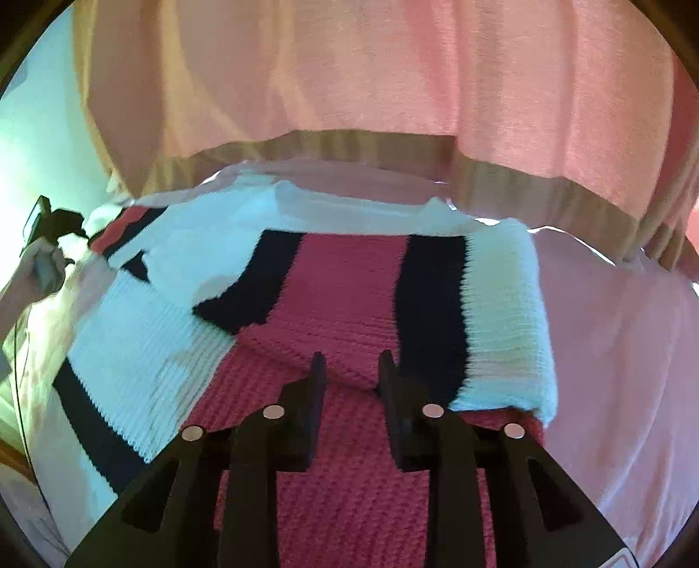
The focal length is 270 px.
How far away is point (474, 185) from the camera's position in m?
0.27

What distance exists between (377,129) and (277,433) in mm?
365

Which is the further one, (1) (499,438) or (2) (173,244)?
(2) (173,244)

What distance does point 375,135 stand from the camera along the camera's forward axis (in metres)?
0.33

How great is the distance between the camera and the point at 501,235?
227 mm

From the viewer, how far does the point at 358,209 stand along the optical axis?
0.29m

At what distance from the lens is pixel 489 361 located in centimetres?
15.3

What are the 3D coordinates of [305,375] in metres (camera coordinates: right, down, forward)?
(-0.025, 0.053, 0.161)

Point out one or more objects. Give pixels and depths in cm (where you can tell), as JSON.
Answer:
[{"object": "pale pink cloth", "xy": [621, 358]}, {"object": "tan ribbed hem", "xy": [393, 149], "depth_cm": 33.7}, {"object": "small knitted sweater", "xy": [350, 297], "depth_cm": 20.1}]

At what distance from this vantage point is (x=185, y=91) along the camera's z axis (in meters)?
0.29

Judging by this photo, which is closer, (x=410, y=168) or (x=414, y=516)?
(x=414, y=516)

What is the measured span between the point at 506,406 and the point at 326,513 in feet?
0.39

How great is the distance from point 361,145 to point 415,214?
0.507ft

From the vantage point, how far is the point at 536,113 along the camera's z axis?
175 millimetres

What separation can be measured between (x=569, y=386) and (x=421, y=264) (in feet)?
0.51

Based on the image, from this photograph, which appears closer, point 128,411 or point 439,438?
point 439,438

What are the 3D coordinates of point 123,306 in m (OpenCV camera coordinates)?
(-0.232, 0.017, 0.213)

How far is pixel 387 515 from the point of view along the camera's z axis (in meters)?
0.10
